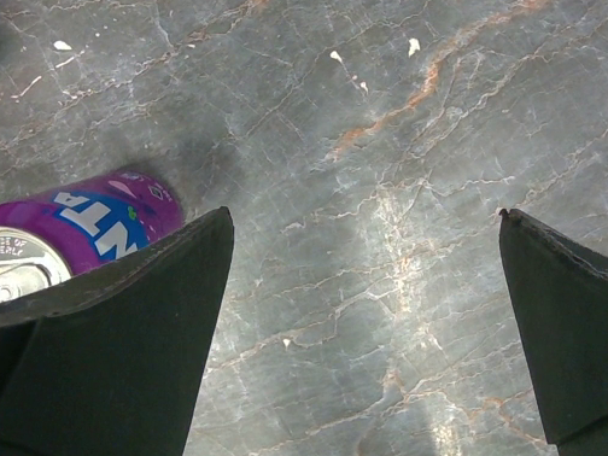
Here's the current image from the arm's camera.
Is the purple soda can at pixel (50, 237) to the gripper's left or to its right?
=> left
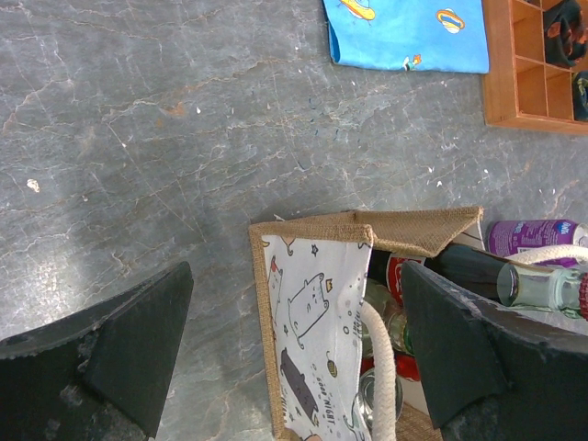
Is the bag at pixel (310, 261) to the gripper's left or to its right?
=> right
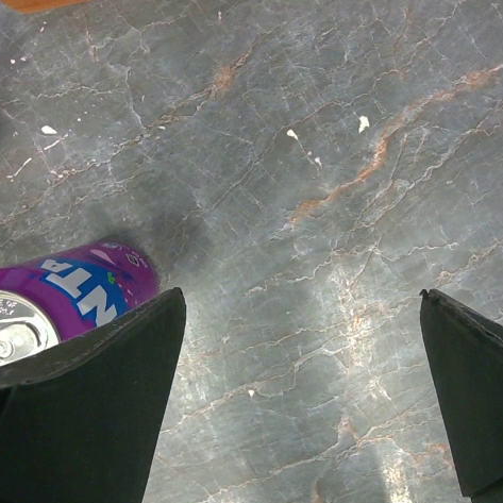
Is the purple soda can at pixel (26, 307) to the gripper's left or to its right?
=> left
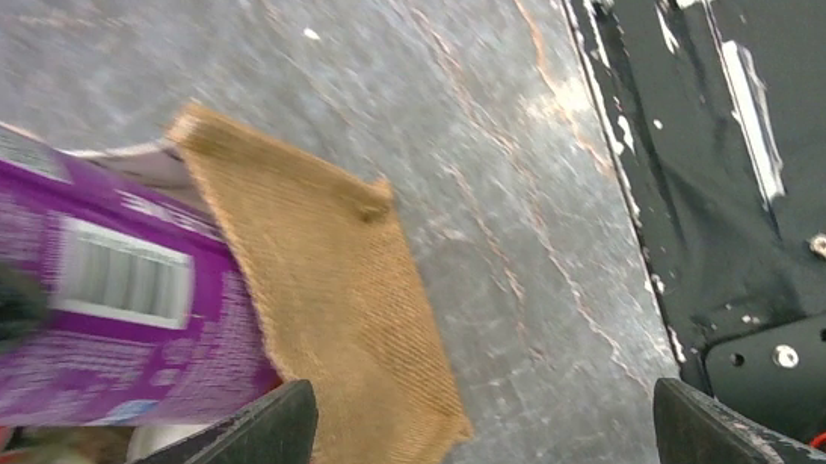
Is the purple can at pixel (151, 336) to the gripper's left or to its right?
=> left
